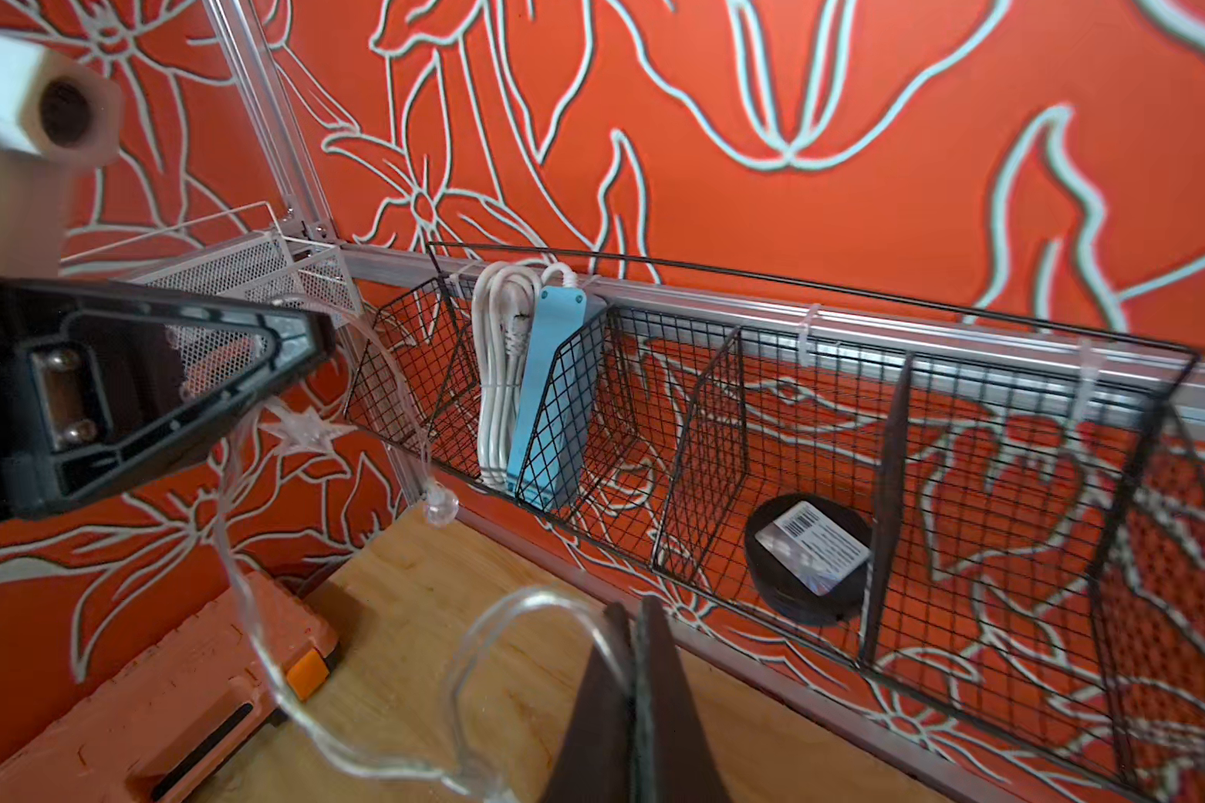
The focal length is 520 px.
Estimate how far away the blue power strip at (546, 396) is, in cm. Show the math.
Physical size ≈ 5.8 cm
Opposite edges: (520, 392), (593, 405)
Apparent size = √((593 − 520)² + (405 − 392)²) = 74 px
Depth = focal length × physical size ÷ apparent size = 520 × 5.8 ÷ 74 = 40.8 cm
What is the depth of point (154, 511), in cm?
60.4
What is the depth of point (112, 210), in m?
0.538
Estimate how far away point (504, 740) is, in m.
0.527
